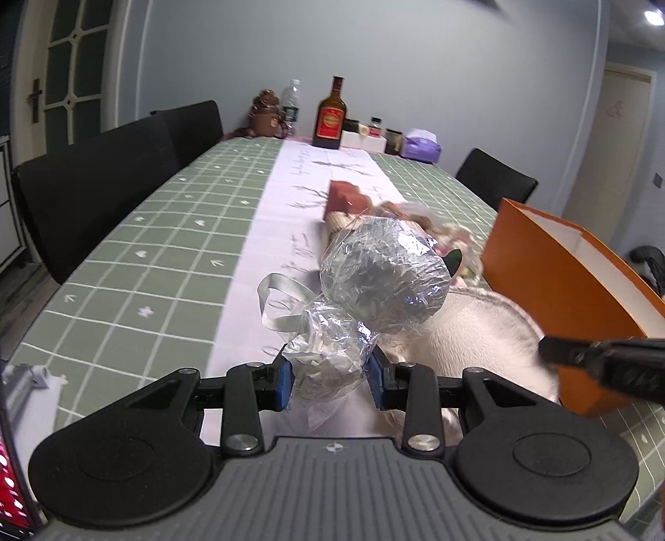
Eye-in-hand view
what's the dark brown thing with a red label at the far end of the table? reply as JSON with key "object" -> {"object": "bottle"}
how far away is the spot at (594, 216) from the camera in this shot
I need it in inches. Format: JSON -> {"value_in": 74.7}
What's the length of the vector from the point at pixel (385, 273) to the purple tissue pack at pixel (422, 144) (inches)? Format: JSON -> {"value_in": 43.8}
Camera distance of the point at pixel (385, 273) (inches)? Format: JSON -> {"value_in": 5.5}
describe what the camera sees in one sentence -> A black gripper holds something shiny and silvery with a pale ribbon loop over a long table with a green checked cloth and a white runner, with black chairs around it and a bottle and other small items at the far end.
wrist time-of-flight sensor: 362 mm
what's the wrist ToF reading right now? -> 362 mm
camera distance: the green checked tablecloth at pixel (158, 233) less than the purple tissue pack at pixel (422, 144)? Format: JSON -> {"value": true}
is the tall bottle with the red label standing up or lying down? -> It's standing upright.
